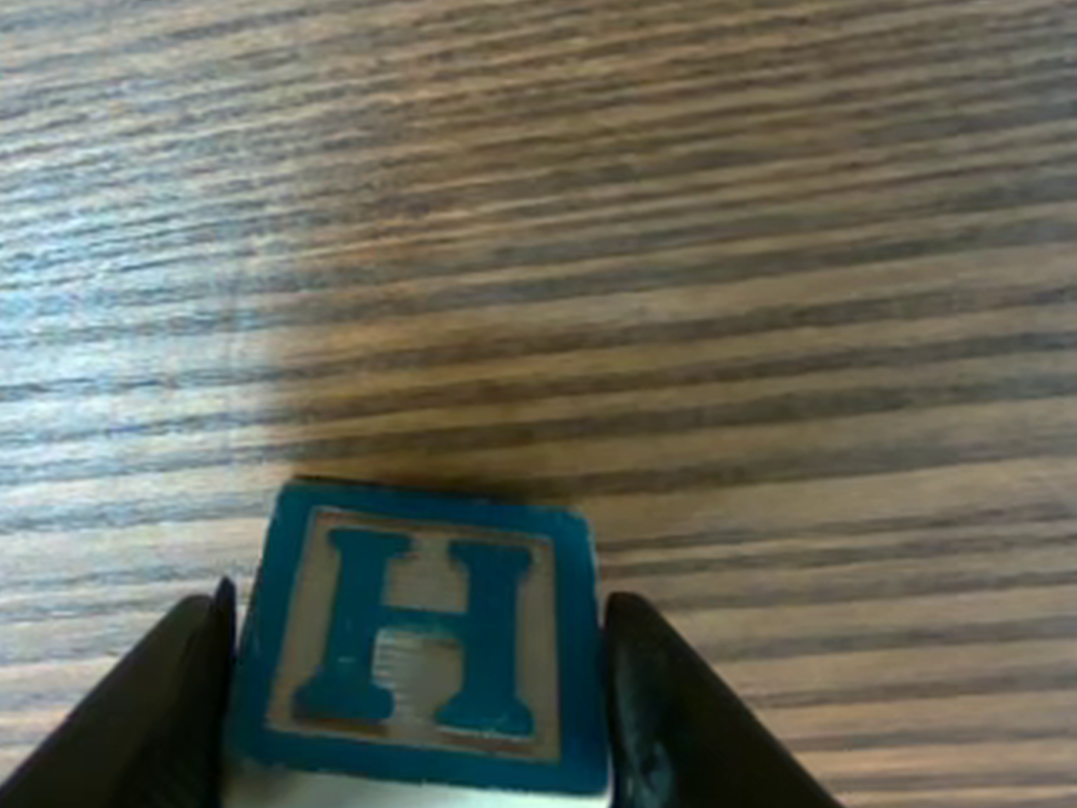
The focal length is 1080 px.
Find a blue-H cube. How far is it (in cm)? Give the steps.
Location: (417, 716)
Opposite edges: (237, 666), (596, 666)
Size in pixels = 596 - 237 = 359 px
Actual size ≈ 2.8 cm
Depth = focal length × actual size / size in pixels = 1080 × 2.8 / 359 = 8.4 cm
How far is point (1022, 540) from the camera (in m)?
0.102
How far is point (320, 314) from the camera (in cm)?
9.4
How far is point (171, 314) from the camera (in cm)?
9.5
